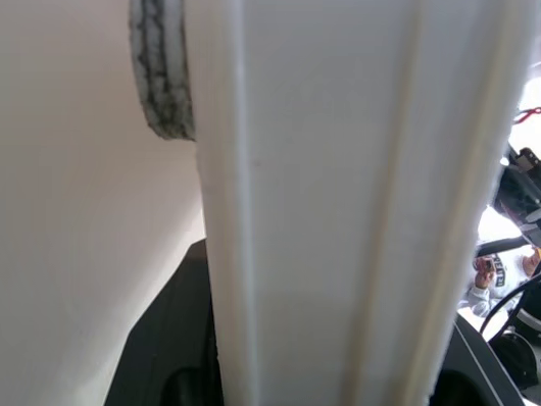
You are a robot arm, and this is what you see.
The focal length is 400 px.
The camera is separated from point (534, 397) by 35 centimeters.
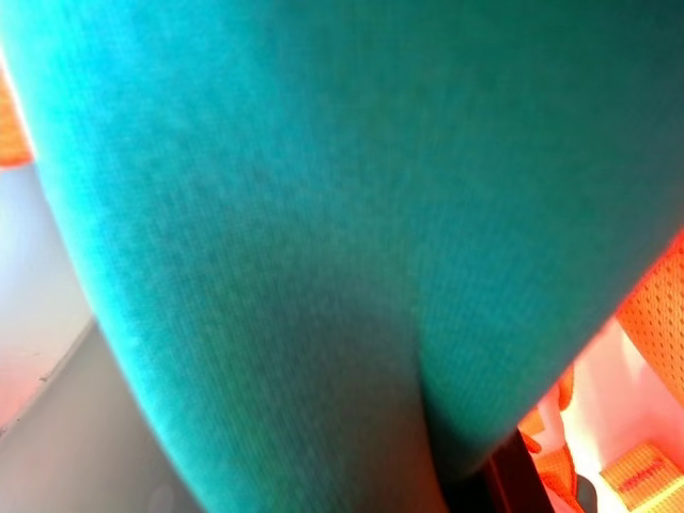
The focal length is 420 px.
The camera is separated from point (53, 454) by 6 centimeters.
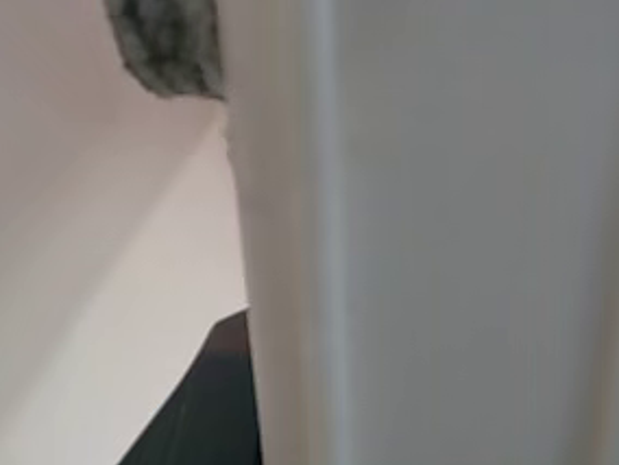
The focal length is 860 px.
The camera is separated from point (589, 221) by 5 centimeters.
